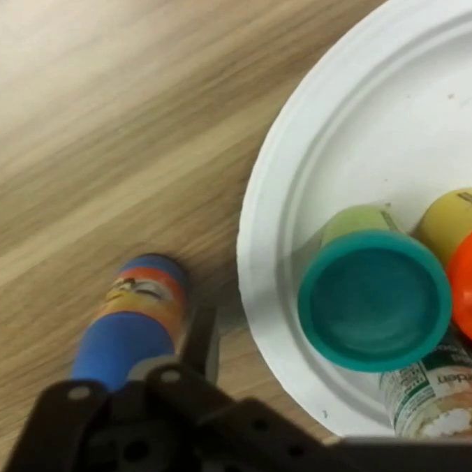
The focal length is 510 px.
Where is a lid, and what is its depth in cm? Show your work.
Position in the image: (374, 292)
Edge pixels: (298, 301), (450, 301)
Apparent size = 450 - 298 = 152 px
Actual size ≈ 4.9 cm
Depth = focal length · actual size / apparent size = 510 · 4.9 / 152 = 16.4 cm
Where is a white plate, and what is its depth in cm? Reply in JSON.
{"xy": [436, 103], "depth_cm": 19.8}
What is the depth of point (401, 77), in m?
0.19
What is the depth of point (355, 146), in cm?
20.2
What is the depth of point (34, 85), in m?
0.20
